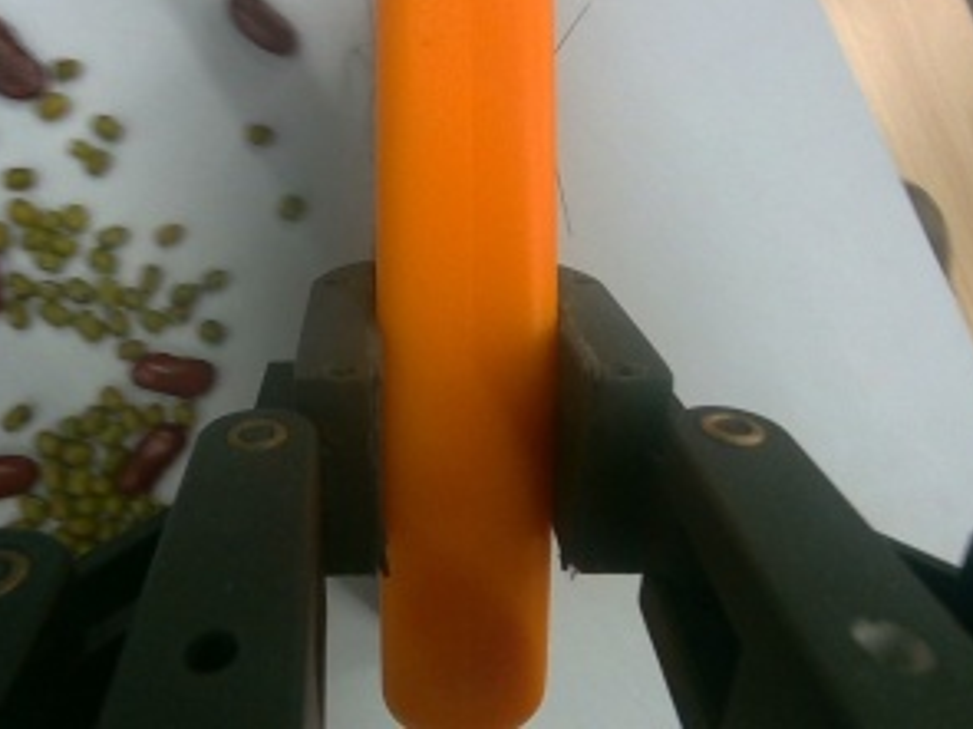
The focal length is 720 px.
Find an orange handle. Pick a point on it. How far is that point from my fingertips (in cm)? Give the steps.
Where the fingertips would meet: at (454, 374), depth ≈ 11.2 cm
Orange handle: at (463, 249), depth ≈ 7.0 cm
Ahead = object depth − fingertip depth = 7.0 − 11.2 = -4.2 cm
Right of the fingertips ≈ -0.2 cm
Down from the fingertips ≈ -1.5 cm
Distance = √(ahead² + right² + down²) = √((-4.2)² + (-0.2)² + (-1.5)²) = 4.5 cm
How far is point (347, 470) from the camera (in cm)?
6.6
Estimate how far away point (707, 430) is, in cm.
6.2
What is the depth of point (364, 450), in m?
0.065
